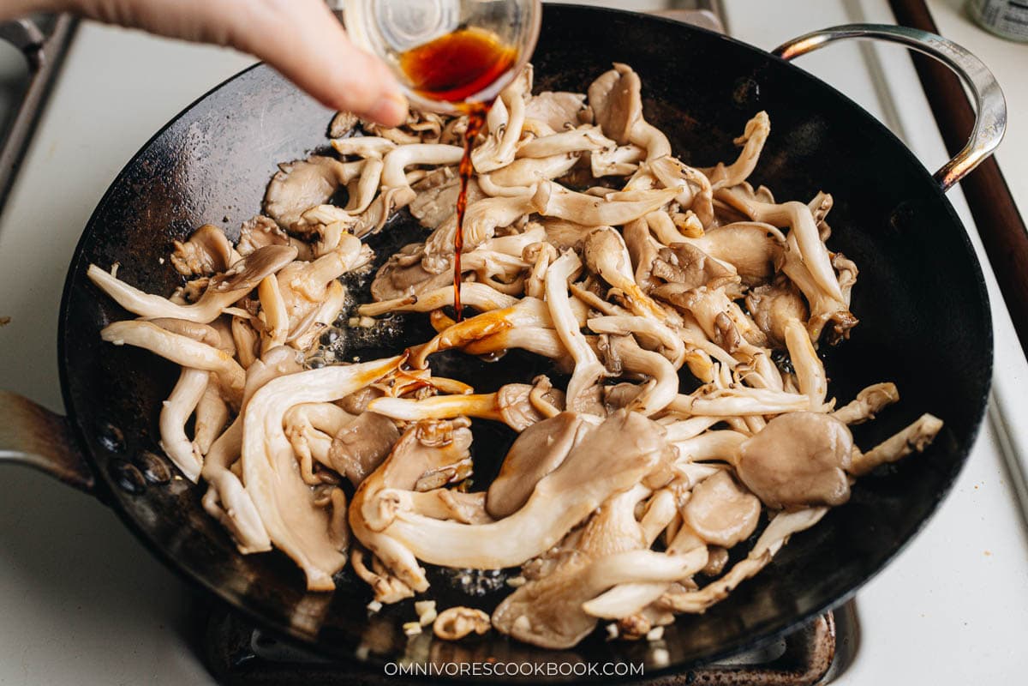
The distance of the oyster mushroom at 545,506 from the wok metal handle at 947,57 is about twenty-three centimetres.
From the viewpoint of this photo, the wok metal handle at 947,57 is forty-six centimetres away.
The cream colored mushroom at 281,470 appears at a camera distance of forty-one centimetres.
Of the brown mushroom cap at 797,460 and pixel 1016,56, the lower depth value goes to the brown mushroom cap at 797,460.
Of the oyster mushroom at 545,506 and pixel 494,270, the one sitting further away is pixel 494,270.
